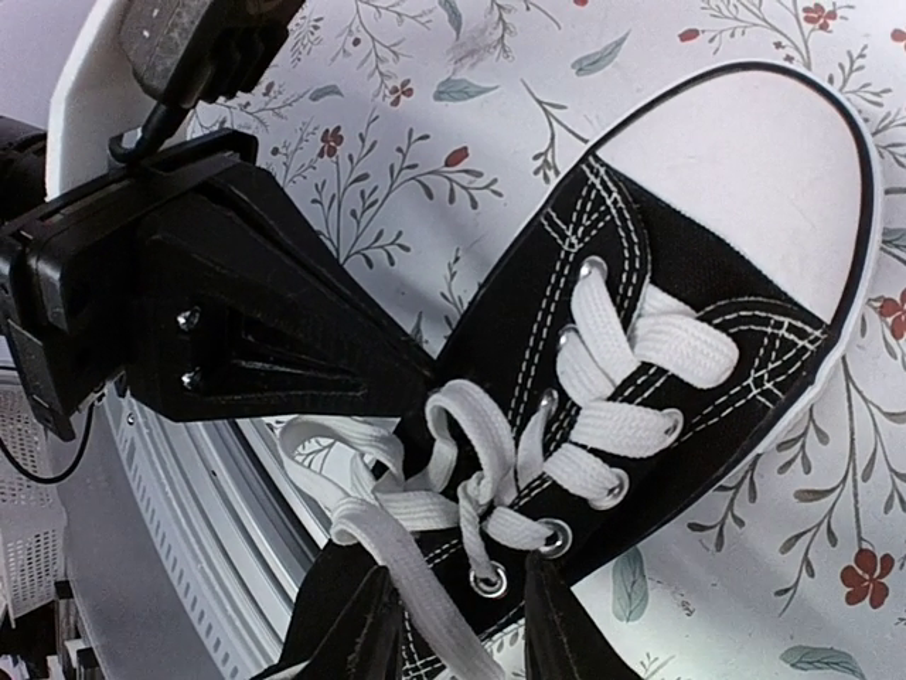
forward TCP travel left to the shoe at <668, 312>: 2.3cm
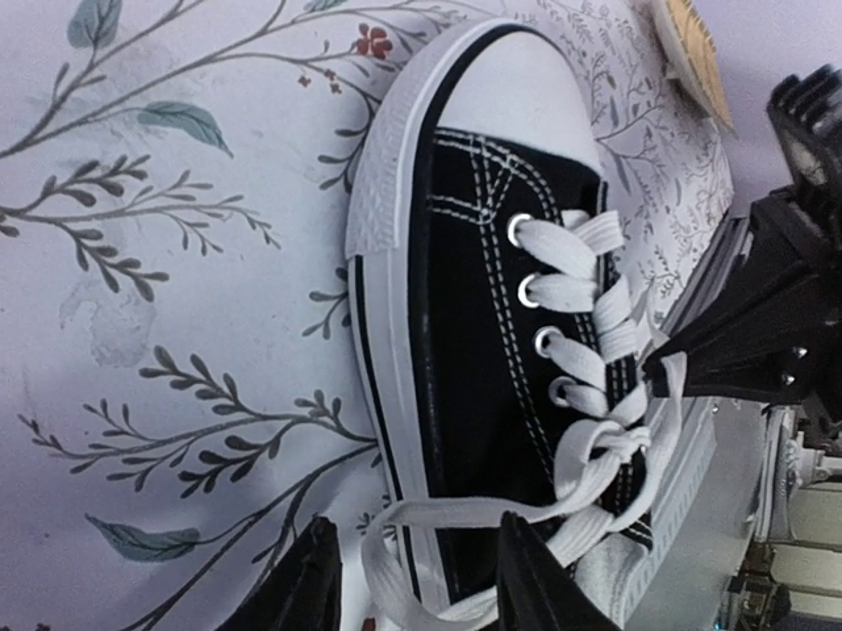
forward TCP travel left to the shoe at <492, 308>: 4.3cm
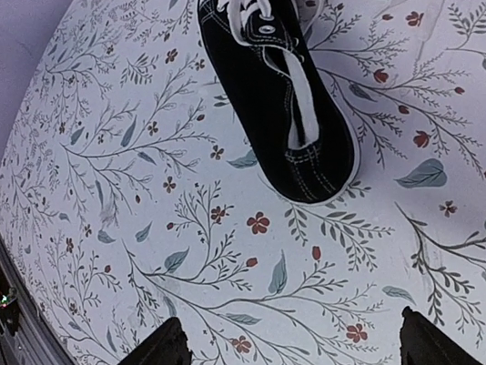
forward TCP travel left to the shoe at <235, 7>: 17.1cm
